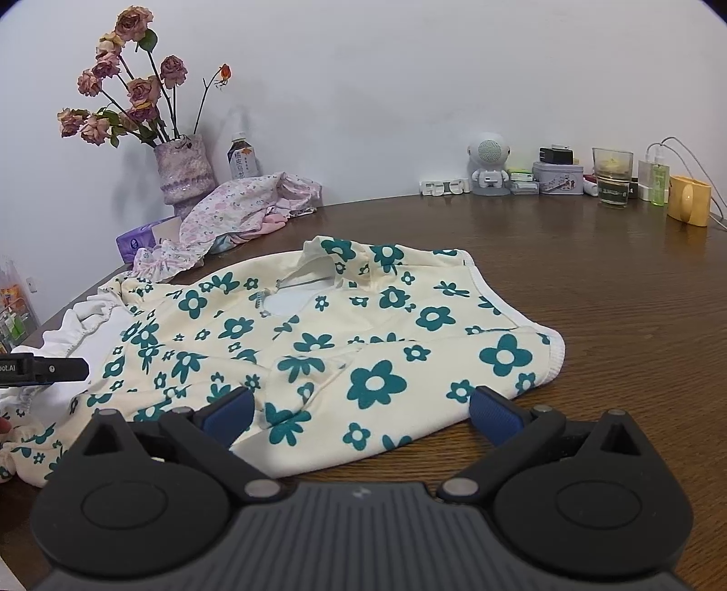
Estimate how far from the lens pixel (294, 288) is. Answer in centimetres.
31.7 centimeters.
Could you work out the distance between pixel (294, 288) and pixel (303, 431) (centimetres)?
18.1 centimeters.
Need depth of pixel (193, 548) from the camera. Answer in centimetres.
3.7 centimeters.
